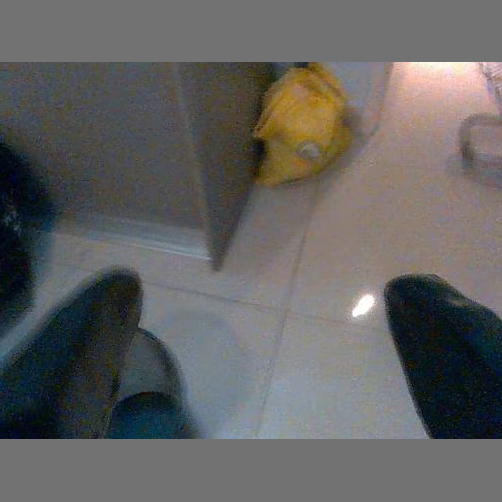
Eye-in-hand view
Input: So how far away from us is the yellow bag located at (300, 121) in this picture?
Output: Estimated at 930 millimeters.
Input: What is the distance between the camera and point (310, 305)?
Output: Approximately 863 millimeters.
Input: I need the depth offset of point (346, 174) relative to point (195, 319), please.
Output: 243 millimeters farther.
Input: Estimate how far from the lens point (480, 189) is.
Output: Roughly 1040 millimeters.
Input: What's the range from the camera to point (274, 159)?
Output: 1010 millimeters or so.
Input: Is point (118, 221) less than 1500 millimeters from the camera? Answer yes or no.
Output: yes
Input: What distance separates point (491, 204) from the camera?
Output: It's 1005 millimeters away.
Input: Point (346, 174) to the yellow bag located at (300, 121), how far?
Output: They're about 237 millimeters apart.
